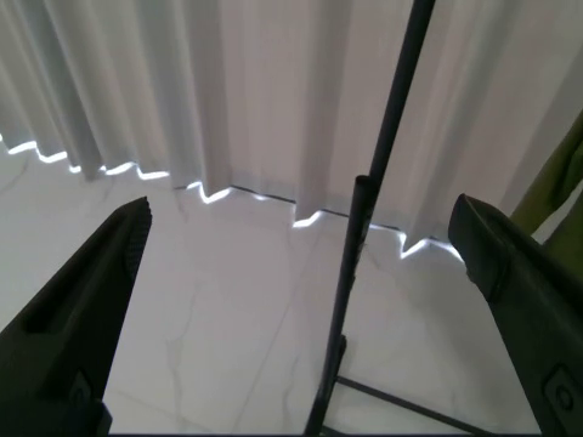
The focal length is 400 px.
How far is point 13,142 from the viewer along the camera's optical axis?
1806 mm

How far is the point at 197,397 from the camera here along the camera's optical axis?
1.053m

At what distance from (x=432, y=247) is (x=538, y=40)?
0.722 meters

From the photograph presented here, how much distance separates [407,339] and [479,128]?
0.650 m

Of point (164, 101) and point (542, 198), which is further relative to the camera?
point (164, 101)

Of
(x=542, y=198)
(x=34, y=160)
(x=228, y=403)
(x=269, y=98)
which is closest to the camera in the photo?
(x=542, y=198)

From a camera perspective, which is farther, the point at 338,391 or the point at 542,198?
the point at 338,391

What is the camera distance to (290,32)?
1.101 m

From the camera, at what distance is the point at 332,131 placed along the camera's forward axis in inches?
52.31

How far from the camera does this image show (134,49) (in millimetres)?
1293

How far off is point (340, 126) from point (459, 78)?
379mm

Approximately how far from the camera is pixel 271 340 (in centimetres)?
118.4

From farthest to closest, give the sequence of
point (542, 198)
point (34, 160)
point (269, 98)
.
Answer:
point (34, 160), point (269, 98), point (542, 198)

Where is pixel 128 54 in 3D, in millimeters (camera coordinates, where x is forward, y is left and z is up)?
(1297, 551, 555)

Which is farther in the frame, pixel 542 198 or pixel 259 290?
pixel 259 290

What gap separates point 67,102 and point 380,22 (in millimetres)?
1172

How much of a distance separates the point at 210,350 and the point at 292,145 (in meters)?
0.718

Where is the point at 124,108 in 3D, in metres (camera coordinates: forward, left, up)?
(1.429, 0.621, 0.407)

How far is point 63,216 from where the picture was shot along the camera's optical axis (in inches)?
59.22

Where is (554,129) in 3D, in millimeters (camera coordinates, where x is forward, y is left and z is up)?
(1090, -701, 239)

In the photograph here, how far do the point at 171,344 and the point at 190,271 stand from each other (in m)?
0.272

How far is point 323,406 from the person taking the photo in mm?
1034

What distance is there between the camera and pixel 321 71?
116.4 cm
